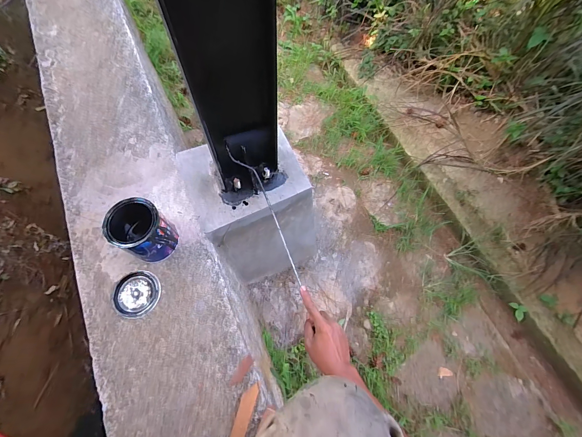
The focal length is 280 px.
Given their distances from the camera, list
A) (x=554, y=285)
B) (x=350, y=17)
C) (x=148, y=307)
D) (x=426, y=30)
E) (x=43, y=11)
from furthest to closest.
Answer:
(x=350, y=17) → (x=426, y=30) → (x=554, y=285) → (x=43, y=11) → (x=148, y=307)

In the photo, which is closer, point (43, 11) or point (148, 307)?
point (148, 307)

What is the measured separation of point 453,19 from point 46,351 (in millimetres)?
2525

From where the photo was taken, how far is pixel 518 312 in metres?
1.281

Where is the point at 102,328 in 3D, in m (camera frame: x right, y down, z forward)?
(-0.407, 0.237, 0.609)

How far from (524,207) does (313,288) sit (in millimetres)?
1196

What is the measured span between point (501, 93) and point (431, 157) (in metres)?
0.607

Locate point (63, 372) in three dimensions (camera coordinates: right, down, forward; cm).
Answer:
(-96.9, 65.6, 120.1)

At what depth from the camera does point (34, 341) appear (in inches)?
48.12

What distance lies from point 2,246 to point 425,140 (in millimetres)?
2238

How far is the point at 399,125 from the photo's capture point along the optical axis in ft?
5.257

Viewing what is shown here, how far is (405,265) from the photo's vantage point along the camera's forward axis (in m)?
1.331

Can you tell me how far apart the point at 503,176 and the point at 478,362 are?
0.971m

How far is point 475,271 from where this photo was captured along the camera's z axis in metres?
1.273

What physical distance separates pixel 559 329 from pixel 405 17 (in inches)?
71.68

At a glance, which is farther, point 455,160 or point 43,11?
point 455,160

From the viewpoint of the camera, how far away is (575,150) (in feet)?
4.088

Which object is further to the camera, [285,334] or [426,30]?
[426,30]

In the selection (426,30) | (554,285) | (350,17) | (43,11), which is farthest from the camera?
(350,17)

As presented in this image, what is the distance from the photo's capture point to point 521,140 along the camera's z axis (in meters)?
1.542

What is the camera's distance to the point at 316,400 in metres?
0.272

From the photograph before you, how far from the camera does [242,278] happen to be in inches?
42.08

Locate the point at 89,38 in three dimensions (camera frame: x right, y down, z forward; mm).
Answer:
(-699, -626, 978)
